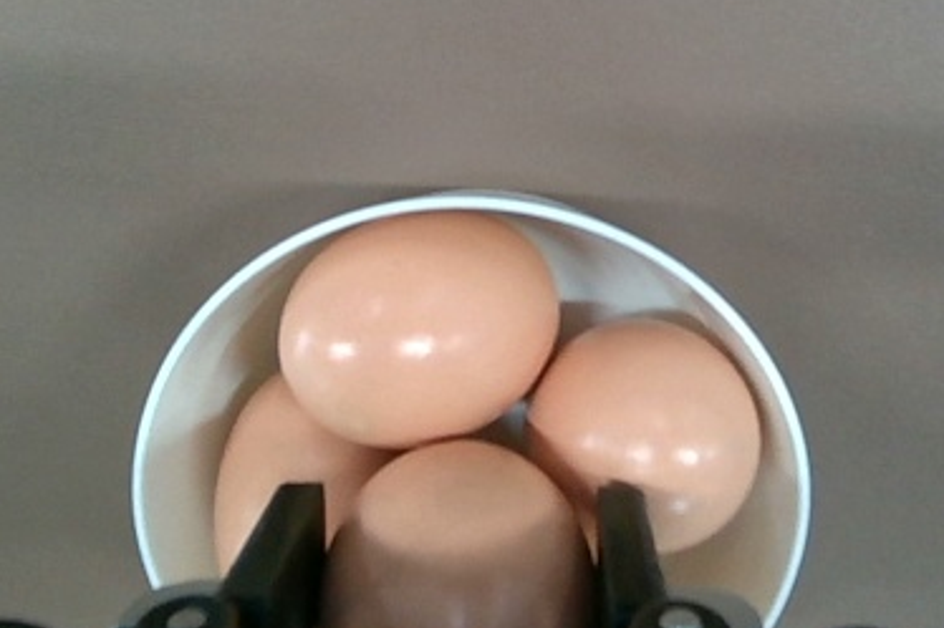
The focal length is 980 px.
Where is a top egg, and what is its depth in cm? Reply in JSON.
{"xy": [417, 321], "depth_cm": 16.1}
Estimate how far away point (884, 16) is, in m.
0.190
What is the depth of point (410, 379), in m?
0.161
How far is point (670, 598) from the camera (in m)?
0.121
